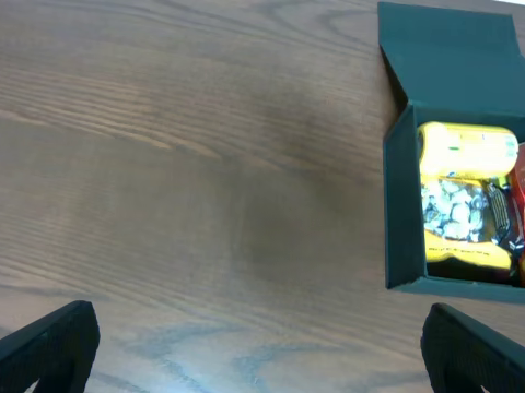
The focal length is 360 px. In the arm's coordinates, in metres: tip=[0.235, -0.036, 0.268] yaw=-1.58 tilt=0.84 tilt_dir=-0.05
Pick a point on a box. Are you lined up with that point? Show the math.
Box: pixel (465, 80)
Going straight down, the gripper lands at: (243, 335)
Offset right in the image ≈ 0.256 m
Offset up in the image ≈ 0.284 m
Image right, in the arm's axes = (cos(yaw), sin(yaw)) = (cos(-1.58), sin(-1.58)) = (-0.009, -1.000)
Image up, in the arm's axes = (-sin(yaw), cos(yaw)) = (1.000, -0.009)
Move = offset right * image right + offset up * image up = 0.256 * (-0.009, -1.000) + 0.284 * (1.000, -0.009) = (0.282, -0.259) m
Target = tip + move = (0.235, -0.036) + (0.282, -0.259) = (0.517, -0.295) m
Length of the move = sqrt(0.282^2 + (-0.259)^2) = 0.383 m
Lined up (within 0.02 m)? 0.383 >= 0.02, so no
